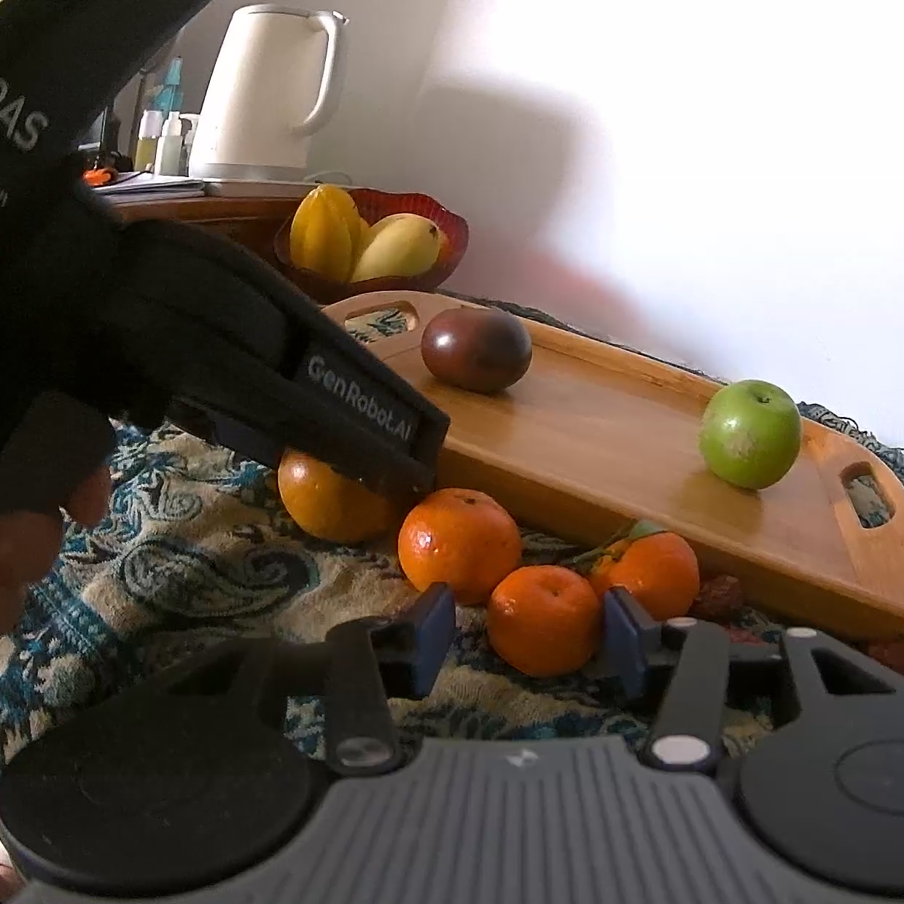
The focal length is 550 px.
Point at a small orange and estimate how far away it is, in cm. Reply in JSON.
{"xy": [654, 567], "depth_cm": 17.0}
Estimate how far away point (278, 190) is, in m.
0.563
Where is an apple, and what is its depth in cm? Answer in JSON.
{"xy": [751, 426], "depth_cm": 26.3}
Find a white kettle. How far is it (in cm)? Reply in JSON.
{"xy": [273, 87], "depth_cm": 48.7}
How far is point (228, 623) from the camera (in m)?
0.155
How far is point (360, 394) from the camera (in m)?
0.104
